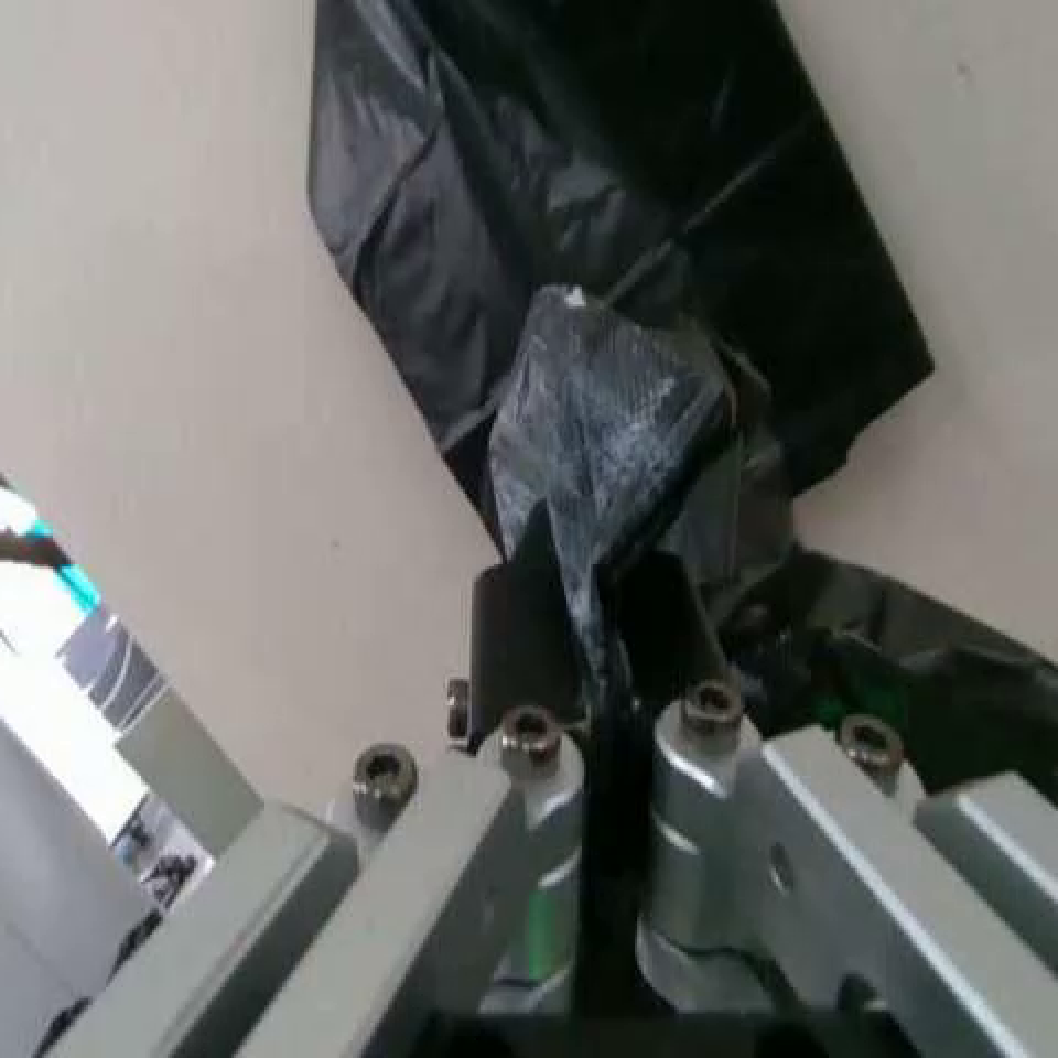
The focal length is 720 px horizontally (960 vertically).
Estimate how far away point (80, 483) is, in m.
0.682
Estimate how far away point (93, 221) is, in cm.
56.3
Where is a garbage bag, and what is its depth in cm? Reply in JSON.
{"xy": [629, 153], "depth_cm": 39.3}
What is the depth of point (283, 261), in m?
0.531
